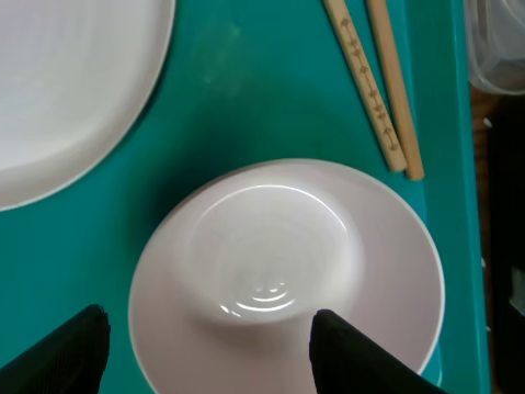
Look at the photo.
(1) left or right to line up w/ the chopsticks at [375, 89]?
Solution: right
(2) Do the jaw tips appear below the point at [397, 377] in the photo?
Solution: no
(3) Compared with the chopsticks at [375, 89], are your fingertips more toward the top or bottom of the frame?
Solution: bottom
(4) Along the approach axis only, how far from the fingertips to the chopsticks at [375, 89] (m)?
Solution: 0.092 meters
